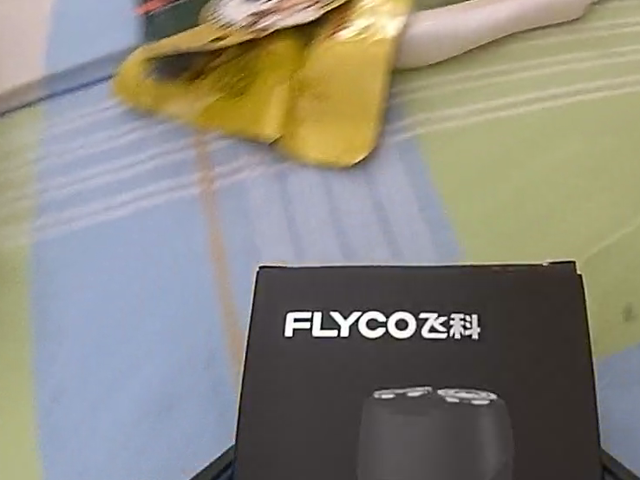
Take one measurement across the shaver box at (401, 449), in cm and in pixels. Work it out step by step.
Actual size ~ 7.3 cm
Edge pixels: (235, 449), (598, 449)
Size in the image = 598 - 235 = 363 px
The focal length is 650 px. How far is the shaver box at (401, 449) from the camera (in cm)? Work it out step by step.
Distance = focal length * actual size / size in the image = 650 * 7.3 / 363 = 13.1 cm
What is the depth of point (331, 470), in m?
0.122
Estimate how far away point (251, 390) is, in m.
0.130
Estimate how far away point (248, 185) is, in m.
0.215
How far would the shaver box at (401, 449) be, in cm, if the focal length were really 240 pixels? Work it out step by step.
Distance = focal length * actual size / size in the image = 240 * 7.3 / 363 = 4.8 cm
